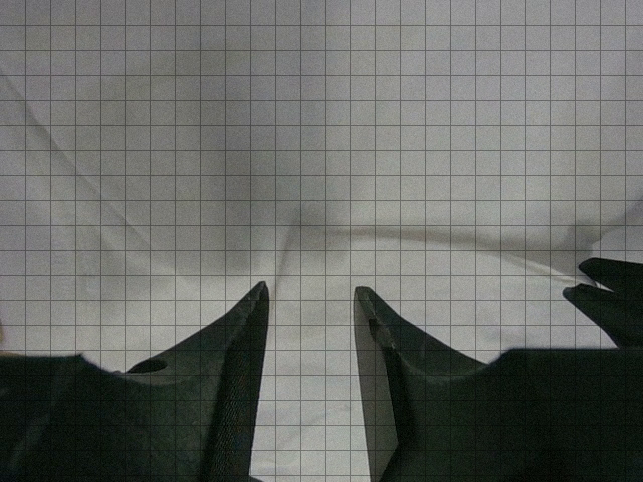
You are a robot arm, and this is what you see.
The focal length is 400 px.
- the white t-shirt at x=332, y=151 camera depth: 14 cm.
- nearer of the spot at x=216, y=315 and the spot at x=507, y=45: The spot at x=507, y=45.
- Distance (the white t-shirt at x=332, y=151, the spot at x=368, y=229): 4 cm.
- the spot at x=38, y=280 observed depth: 14 cm.
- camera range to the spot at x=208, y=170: 13 cm.
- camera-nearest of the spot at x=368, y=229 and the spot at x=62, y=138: The spot at x=62, y=138.
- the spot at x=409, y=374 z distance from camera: 7 cm.
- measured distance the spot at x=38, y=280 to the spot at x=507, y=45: 18 cm.
